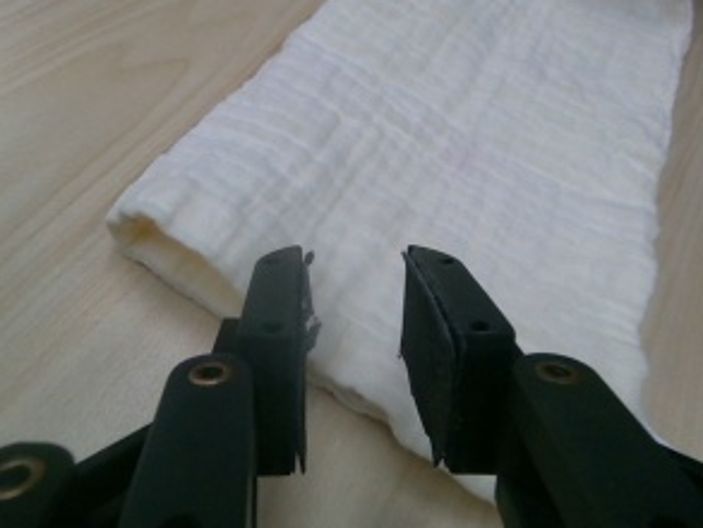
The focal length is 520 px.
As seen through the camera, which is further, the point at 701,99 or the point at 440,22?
the point at 701,99

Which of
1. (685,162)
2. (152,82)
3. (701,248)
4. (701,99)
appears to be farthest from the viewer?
(701,99)

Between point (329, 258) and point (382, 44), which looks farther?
point (382, 44)

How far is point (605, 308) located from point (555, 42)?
0.138m

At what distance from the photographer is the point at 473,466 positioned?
78 mm

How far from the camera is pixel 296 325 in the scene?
3.07 inches

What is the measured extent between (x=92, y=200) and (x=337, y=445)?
9.6 cm

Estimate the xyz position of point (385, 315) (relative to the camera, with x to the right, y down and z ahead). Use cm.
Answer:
(0.8, 1.3, 13.7)

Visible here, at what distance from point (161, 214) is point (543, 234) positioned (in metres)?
0.125

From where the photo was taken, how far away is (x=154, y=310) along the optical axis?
0.132m

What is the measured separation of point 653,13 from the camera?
287 millimetres

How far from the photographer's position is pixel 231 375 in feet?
0.222

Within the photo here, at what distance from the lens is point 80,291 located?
0.423 feet

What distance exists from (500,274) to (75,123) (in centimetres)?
14.1

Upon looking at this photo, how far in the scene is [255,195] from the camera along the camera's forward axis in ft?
0.478

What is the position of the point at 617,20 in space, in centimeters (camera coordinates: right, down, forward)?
(13.4, -12.4, 27.4)

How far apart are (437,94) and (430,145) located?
0.028m

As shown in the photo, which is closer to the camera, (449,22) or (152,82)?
(152,82)

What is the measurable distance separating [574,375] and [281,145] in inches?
4.60

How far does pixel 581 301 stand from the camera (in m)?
0.174

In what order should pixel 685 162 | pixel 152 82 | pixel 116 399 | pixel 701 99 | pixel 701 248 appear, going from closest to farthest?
pixel 116 399 → pixel 152 82 → pixel 701 248 → pixel 685 162 → pixel 701 99

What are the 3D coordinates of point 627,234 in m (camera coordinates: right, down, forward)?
(0.098, -0.011, 0.195)

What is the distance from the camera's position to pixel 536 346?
0.155 meters
